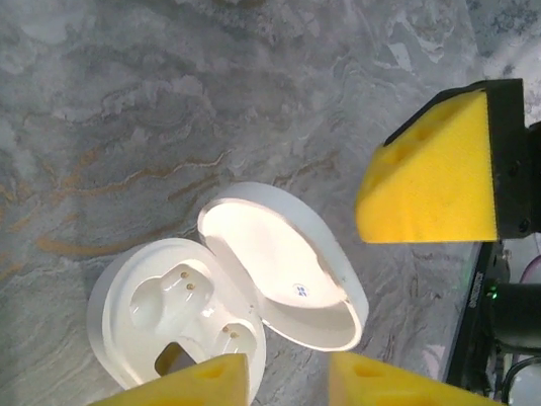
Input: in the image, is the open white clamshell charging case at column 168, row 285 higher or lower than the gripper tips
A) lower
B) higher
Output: B) higher
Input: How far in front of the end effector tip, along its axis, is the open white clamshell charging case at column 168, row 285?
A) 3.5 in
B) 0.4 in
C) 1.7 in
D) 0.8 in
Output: D) 0.8 in
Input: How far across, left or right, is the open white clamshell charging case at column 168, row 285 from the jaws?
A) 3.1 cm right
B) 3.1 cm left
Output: B) 3.1 cm left
